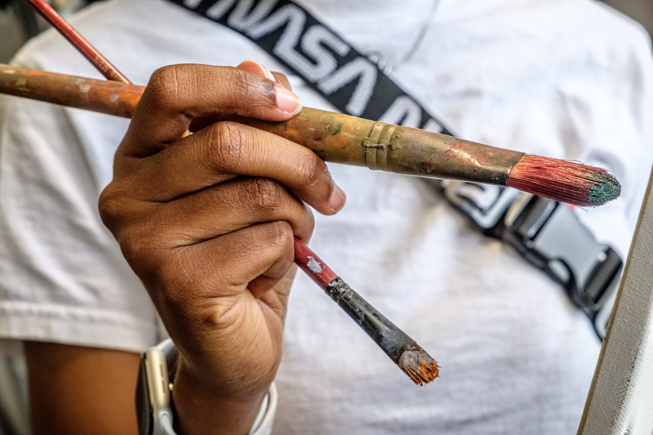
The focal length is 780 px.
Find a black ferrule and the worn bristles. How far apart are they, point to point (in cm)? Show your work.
Black ferrule: at (369, 319), depth ≈ 25.6 cm
Worn bristles: at (563, 181), depth ≈ 23.3 cm
Difference in the image plane ≈ 7.3 cm
Depth difference = 25.6 - 23.3 = 2.3 cm
Straight-line distance = √(difference in the image plane² + depth difference²) = √(7.3² + 2.3²) = 7.7 cm
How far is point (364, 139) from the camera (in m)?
0.257
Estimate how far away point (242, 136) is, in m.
0.264
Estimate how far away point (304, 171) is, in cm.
27.0
